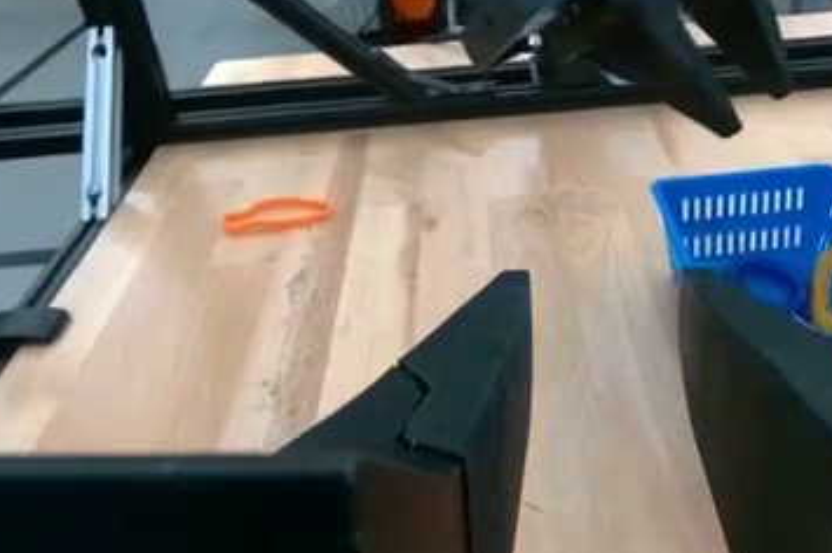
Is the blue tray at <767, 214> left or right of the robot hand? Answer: right
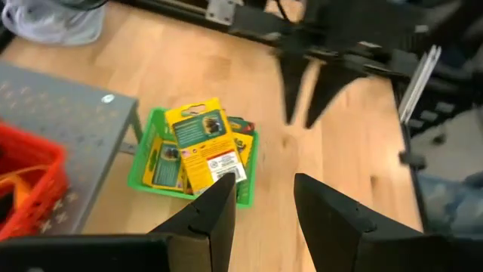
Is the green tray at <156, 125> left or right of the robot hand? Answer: left
